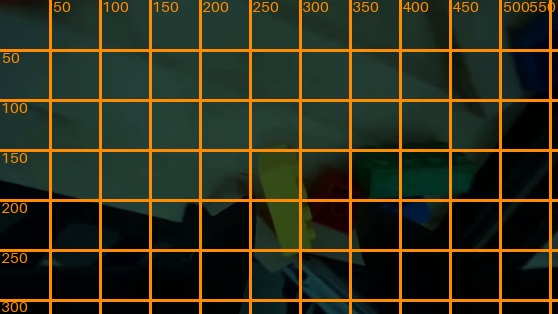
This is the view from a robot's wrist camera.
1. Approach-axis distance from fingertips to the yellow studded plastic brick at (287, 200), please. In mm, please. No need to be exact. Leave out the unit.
45
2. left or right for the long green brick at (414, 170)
right
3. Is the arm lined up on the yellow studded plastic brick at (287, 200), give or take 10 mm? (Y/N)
N.
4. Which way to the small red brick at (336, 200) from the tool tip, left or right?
right
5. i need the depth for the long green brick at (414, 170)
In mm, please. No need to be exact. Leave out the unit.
162
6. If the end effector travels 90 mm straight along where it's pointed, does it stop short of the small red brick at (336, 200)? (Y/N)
N.
